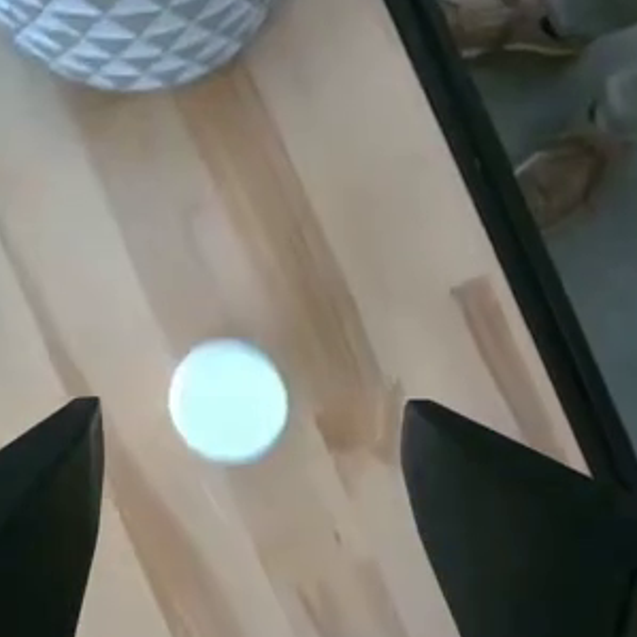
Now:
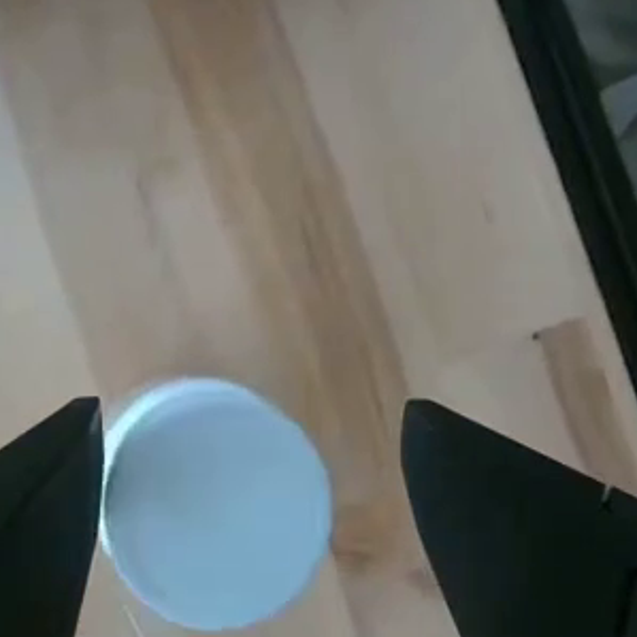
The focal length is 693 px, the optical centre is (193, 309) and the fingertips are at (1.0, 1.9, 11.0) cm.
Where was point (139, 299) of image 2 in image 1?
[189, 292]
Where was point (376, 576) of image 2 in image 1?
[354, 452]
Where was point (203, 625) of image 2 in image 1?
[231, 455]
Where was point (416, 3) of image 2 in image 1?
[355, 77]
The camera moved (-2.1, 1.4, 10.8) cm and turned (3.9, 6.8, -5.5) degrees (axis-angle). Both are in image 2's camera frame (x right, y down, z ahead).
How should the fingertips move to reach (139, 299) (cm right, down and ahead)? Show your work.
Match in image 1: (189, 292)
Lens distortion: small, but the shift is too small to rely on once the turn is undone
Estimated depth ≈ 17.6 cm
Right of the camera = (x - centre x) · depth / focal length = (139 - 193) · 17.6 / 693 = -1.4 cm
Down from the camera = (y - centre y) · depth / focal length = (299 - 309) · 17.6 / 693 = -0.3 cm
From the fingertips = (right, down, depth) - fingertips = (-1.4, -0.3, 17.6) - (1.0, 1.9, 11.0) = (-2.4, -2.2, 6.6) cm
Is that point where the fingertips would close? no
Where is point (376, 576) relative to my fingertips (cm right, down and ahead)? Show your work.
Match in image 1: (354, 452)
Lens distortion: small
With the camera's turn undone = (354, 452) rotated by (-3.9, -6.8, 5.5) degrees = (255, 510)
Disparity in x = 255 - 376 = -121 px
Pixels from centre = 255 - 193 = 62 px
Depth = (focal length · move right - pixels from centre · move ahead) / disparity = (693 · (-2.1) - 62 · 10.8) / (-121) = (-1455.3 - 669.6) / (-121) = -2124.9 / (-121) = 17.6 cm
Right of the camera = (x - centre x) · depth / focal length = (376 - 193) · 17.6 / 693 = 4.6 cm
Down from the camera = (y - centre y) · depth / focal length = (576 - 309) · 17.6 / 693 = 6.8 cm
From the fingertips = (right, down, depth) - fingertips = (4.6, 6.8, 17.6) - (1.0, 1.9, 11.0) = (3.6, 4.9, 6.6) cm
Is that point where the fingertips would close? no
